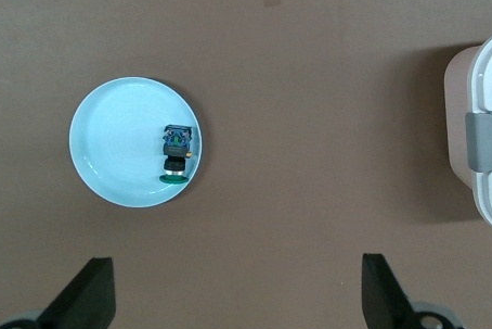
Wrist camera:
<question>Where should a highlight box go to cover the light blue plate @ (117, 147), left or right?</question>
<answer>Left.</answer>
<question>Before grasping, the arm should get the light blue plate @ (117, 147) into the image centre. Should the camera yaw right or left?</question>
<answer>Left.</answer>
